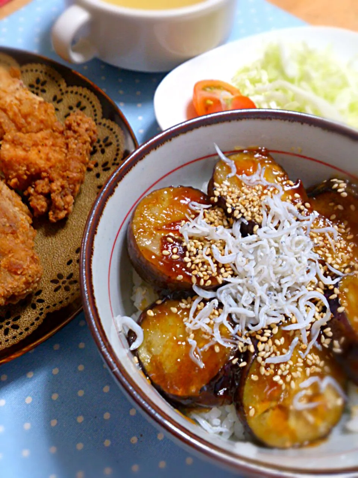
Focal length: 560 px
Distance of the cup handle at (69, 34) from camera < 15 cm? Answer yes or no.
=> no
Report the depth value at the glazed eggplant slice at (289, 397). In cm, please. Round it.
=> 24 cm
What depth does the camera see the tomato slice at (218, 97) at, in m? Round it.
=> 0.37 m
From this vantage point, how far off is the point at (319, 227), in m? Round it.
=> 0.28 m
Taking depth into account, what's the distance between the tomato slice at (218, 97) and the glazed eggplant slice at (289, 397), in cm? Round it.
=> 21 cm
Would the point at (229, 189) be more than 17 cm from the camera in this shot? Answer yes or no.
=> yes
